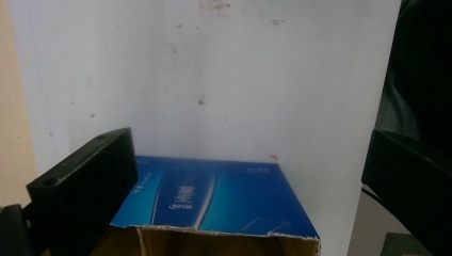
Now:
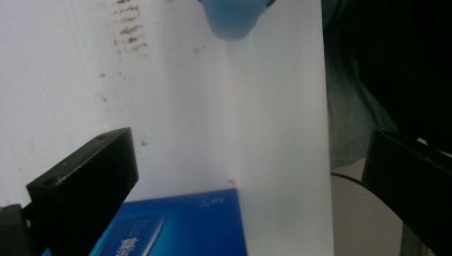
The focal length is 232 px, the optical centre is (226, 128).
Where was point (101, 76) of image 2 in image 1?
[178, 26]
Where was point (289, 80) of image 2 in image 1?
[352, 70]
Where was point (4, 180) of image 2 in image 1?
[54, 111]
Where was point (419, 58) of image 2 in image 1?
out of view
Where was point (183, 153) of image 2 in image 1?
[237, 119]
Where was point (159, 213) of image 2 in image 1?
[207, 171]
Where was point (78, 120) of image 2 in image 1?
[143, 65]
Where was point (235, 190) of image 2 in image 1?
[276, 165]
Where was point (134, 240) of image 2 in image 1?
[191, 188]
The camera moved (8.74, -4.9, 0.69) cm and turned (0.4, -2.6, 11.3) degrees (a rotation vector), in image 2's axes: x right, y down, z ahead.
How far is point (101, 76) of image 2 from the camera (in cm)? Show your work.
In image 1: (178, 26)
Lens distortion: small
Corrected for the turn = (178, 26) rotated by (-0.4, 2.6, -11.3) degrees = (170, 39)
Parallax in x = 170 - 101 = 69 px
Pixels from centre = 170 - 226 = -56 px
Depth = (focal length · move right - pixels from centre · move ahead) / parallax = (232 · 8.74 - (-56) · 0.69) / 69 = (2027.68 - (-38.64)) / 69 = 2066.32 / 69 = 29.9 cm
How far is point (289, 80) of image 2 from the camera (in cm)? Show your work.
In image 1: (352, 70)
Lens distortion: small
Corrected for the turn = (352, 70) rotated by (-0.4, 2.6, -11.3) degrees = (351, 45)
Parallax in x = 351 - 289 = 62 px
Pixels from centre = 351 - 226 = 125 px
Depth = (focal length · move right - pixels from centre · move ahead) / parallax = (232 · 8.74 - 125 · 0.69) / 62 = (2027.68 - 86.25) / 62 = 1941.43 / 62 = 31.3 cm
